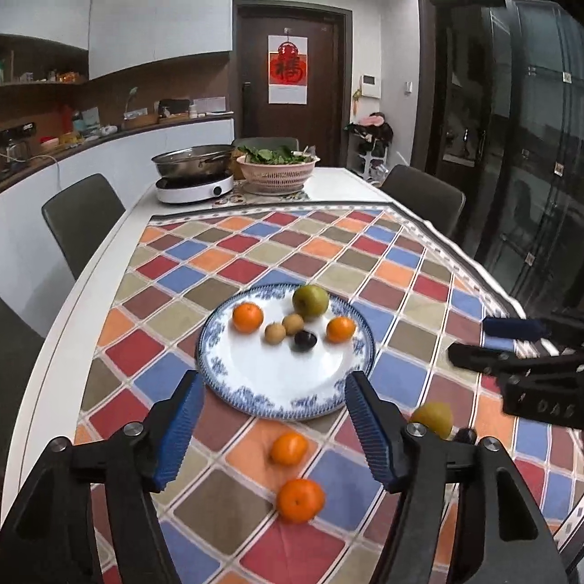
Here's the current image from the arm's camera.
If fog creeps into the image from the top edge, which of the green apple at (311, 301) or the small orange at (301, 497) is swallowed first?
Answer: the green apple
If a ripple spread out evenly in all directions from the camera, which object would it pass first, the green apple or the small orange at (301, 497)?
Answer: the small orange
